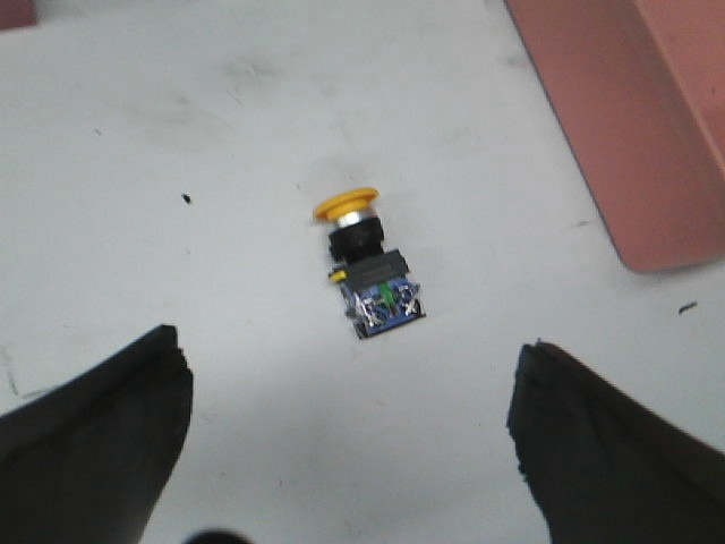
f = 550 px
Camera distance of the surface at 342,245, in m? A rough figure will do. 0.29 meters
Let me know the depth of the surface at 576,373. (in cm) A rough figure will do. 9 centimeters
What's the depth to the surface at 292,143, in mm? 327 millimeters
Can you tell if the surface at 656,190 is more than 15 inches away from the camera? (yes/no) no
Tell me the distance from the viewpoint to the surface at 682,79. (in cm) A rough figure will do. 26 centimeters
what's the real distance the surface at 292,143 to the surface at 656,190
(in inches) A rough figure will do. 8 inches
